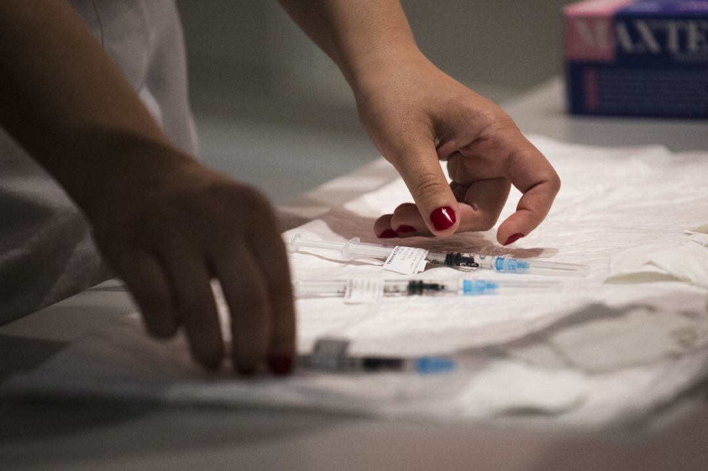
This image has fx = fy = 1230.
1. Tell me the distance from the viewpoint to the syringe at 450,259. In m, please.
0.62 m
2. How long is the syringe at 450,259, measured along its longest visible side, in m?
0.15 m
